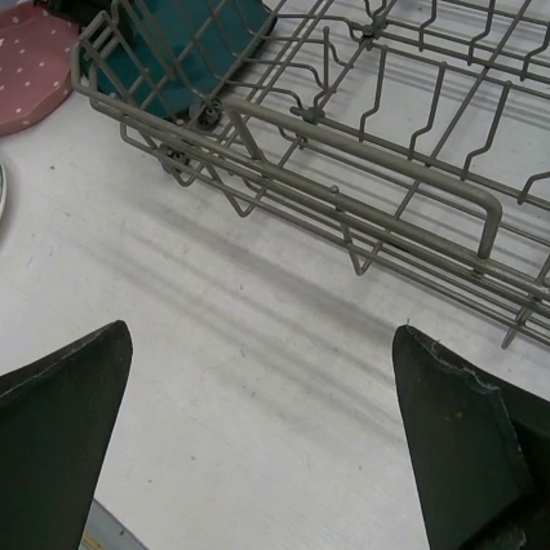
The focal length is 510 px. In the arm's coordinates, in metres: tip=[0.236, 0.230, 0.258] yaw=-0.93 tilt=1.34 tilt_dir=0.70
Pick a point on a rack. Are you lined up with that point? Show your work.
Rack: pixel (434, 116)
Where the gripper would land if it went straight down: (356, 442)
Error right in the picture ≈ 0.082 m
Error up in the picture ≈ 0.255 m
Picture right, in the arm's axes = (cos(yaw), sin(yaw)) = (cos(-0.93), sin(-0.93)) = (0.598, -0.802)
Picture up, in the arm's axes = (-sin(yaw), cos(yaw)) = (0.802, 0.598)
Move = error right × picture right + error up × picture up = 0.082 × (0.598, -0.802) + 0.255 × (0.802, 0.598) = (0.254, 0.087) m
Goal = tip + move = (0.236, 0.230) + (0.254, 0.087) = (0.490, 0.317) m
Length of the move = √(0.254² + 0.087²) = 0.268 m
Lined up (within 0.02 m)? 0.268 ≥ 0.02, so no
